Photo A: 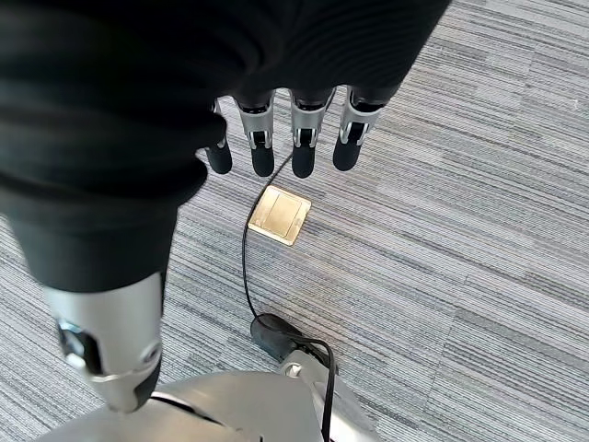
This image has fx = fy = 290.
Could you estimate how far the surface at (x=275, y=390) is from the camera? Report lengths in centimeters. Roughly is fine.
20
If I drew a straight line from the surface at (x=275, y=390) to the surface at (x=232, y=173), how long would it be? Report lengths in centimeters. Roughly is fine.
51
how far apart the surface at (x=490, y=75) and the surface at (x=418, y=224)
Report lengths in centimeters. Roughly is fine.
39
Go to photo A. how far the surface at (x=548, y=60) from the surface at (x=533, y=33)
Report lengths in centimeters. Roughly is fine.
8
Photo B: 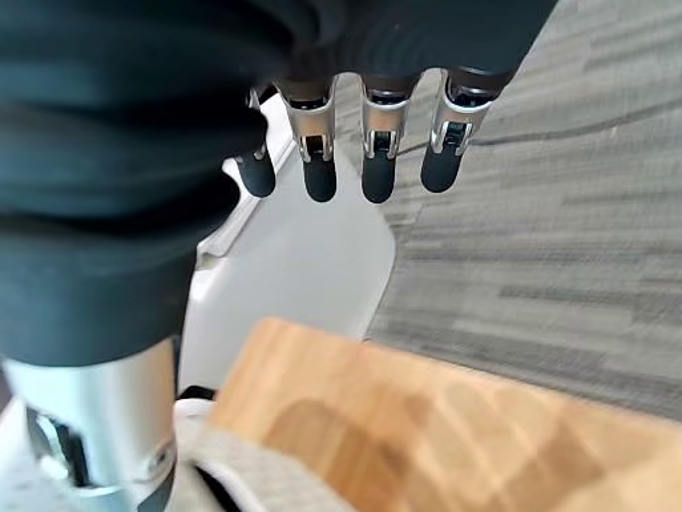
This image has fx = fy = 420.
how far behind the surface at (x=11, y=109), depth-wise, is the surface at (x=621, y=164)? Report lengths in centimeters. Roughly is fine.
65
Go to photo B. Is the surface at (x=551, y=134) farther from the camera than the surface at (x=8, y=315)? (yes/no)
yes
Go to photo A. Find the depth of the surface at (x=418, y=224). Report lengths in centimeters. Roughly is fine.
58
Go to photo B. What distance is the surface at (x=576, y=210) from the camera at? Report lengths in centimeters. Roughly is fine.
70
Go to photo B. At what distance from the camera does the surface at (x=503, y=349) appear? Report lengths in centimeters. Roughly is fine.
65
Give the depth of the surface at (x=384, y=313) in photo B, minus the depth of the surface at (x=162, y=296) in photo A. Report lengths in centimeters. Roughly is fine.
75
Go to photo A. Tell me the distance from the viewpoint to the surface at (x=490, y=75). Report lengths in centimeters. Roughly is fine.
64
